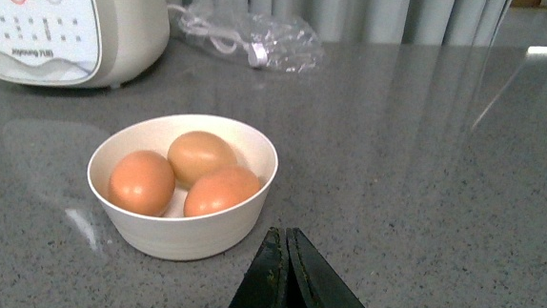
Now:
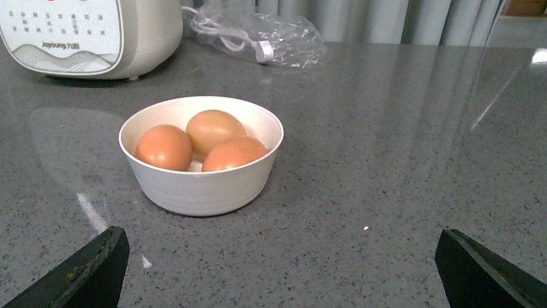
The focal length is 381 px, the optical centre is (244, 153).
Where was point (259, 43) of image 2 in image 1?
[252, 46]
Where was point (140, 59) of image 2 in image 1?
[121, 66]
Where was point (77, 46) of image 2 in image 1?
[51, 53]
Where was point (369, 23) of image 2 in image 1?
[368, 21]
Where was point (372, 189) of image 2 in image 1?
[377, 221]
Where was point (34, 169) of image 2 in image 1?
out of view
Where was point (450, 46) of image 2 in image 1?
[453, 46]
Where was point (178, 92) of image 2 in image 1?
[164, 102]
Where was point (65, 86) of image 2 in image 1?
[40, 95]
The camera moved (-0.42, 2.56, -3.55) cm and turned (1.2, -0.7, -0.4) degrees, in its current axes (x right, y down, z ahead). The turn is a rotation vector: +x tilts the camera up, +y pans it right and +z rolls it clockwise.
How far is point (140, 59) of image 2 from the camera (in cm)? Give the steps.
In image 1: (121, 66)
Lens distortion: small
Without the rotation = (121, 66) rotated by (-1.2, 0.7, 0.4) degrees = (127, 74)
Disparity in y = 74 - 59 = 15 px
Pixels from centre = 74 - 153 = -79 px
Depth = (focal length * move down - pixels from centre * move ahead) / disparity = (381 * 2.56 - (-79) * (-3.55)) / 15 = (975.36 - 280.45) / 15 = 694.91 / 15 = 46.3 cm
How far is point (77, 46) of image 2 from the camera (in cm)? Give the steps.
In image 1: (51, 53)
Lens distortion: small
Without the rotation = (51, 53) rotated by (-1.2, 0.7, 0.4) degrees = (58, 61)
Disparity in x = 58 - 77 = -19 px
Pixels from centre = 58 - 244 = -186 px
Depth = (focal length * move right - pixels from centre * move ahead) / disparity = (381 * (-0.42) - (-186) * (-3.55)) / (-19) = (-160.02 - 660.3) / (-19) = -820.32 / (-19) = 43.2 cm
